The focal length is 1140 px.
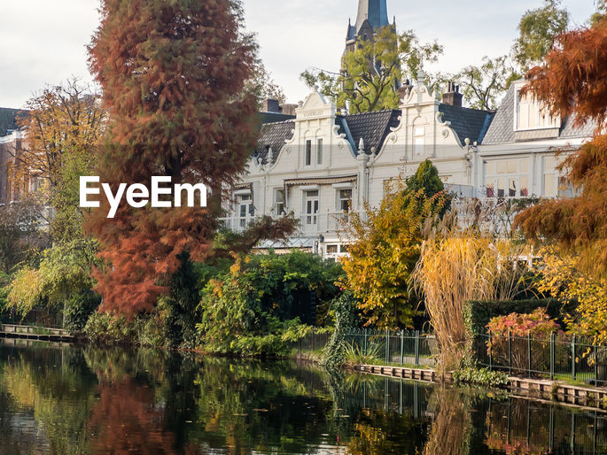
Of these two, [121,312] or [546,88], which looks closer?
[546,88]

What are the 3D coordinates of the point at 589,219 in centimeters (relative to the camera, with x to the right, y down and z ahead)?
(283, -8, 1153)

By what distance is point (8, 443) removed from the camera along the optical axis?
55.3ft

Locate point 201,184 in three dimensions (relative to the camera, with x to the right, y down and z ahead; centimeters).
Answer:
(-380, -160, 4221)

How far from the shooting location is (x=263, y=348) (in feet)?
129

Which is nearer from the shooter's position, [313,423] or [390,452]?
[390,452]

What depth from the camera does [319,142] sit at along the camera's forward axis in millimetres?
58957

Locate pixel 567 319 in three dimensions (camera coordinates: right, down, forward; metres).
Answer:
(6.18, 2.15, 27.31)

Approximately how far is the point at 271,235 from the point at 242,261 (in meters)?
2.29

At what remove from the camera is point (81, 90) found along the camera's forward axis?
53.8 metres

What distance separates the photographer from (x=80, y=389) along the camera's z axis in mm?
26459

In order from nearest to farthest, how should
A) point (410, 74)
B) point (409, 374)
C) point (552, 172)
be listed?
point (409, 374)
point (552, 172)
point (410, 74)

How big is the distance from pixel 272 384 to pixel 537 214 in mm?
17531

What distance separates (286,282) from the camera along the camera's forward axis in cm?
4093

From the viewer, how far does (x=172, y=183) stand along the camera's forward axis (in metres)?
42.4

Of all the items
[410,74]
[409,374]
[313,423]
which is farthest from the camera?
[410,74]

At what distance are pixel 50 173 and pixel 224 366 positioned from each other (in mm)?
20215

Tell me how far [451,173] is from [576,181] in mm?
39797

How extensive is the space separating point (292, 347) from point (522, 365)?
38.3 feet

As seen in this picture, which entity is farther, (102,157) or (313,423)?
(102,157)

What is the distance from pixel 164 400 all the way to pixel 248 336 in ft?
51.4

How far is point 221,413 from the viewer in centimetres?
2201

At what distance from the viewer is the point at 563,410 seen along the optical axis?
24.6 m
